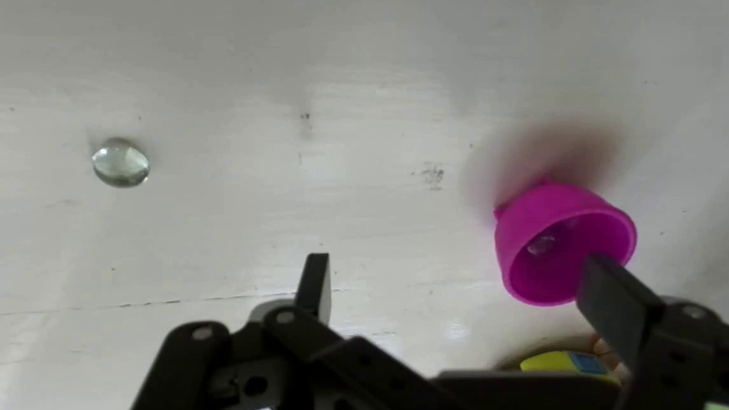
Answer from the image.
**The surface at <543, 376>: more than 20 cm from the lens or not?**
nope

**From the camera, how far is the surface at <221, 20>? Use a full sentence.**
Seen from the camera, the surface at <221, 20> lies at a depth of 15.3 cm.

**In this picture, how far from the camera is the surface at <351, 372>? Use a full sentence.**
The surface at <351, 372> lies at roughly 8.7 cm from the camera.

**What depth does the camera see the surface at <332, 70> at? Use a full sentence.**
Seen from the camera, the surface at <332, 70> lies at a depth of 16.9 cm.

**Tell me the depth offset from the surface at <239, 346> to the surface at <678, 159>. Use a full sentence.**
Seen from the camera, the surface at <678, 159> lies further off than the surface at <239, 346> by about 10.9 cm.

